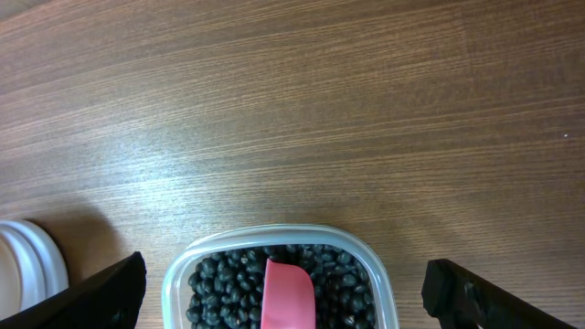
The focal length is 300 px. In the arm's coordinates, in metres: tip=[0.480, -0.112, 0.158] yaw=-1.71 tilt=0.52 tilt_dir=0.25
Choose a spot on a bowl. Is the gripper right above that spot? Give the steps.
Bowl: at (272, 234)
Where the gripper would land: (323, 225)
Error right in the image ≈ -0.033 m
Error up in the image ≈ -0.008 m
Image right, in the arm's axes = (cos(yaw), sin(yaw)) = (cos(-1.71), sin(-1.71)) = (-0.139, -0.990)
Image up, in the arm's axes = (-sin(yaw), cos(yaw)) = (0.990, -0.139)
Move = error right × image right + error up × image up = -0.033 × (-0.139, -0.990) + (-0.008) × (0.990, -0.139) = (-0.003, 0.034) m
Target = tip + move = (0.480, -0.112) + (-0.003, 0.034) = (0.477, -0.078) m
Distance to move = √((-0.003)² + 0.034²) = 0.034 m
Lined up (within 0.02 m)? 0.034 ≥ 0.02, so no
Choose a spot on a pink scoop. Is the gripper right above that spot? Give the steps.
Pink scoop: at (289, 291)
Where the gripper would land: (323, 225)
Error right in the image ≈ -0.022 m
Error up in the image ≈ -0.044 m
Image right, in the arm's axes = (cos(yaw), sin(yaw)) = (cos(-1.71), sin(-1.71)) = (-0.139, -0.990)
Image up, in the arm's axes = (-sin(yaw), cos(yaw)) = (0.990, -0.139)
Move = error right × image right + error up × image up = -0.022 × (-0.139, -0.990) + (-0.044) × (0.990, -0.139) = (-0.041, 0.028) m
Target = tip + move = (0.480, -0.112) + (-0.041, 0.028) = (0.439, -0.084) m
Distance to move = √((-0.041)² + 0.028²) = 0.050 m
Lined up (within 0.02 m)? 0.050 ≥ 0.02, so no
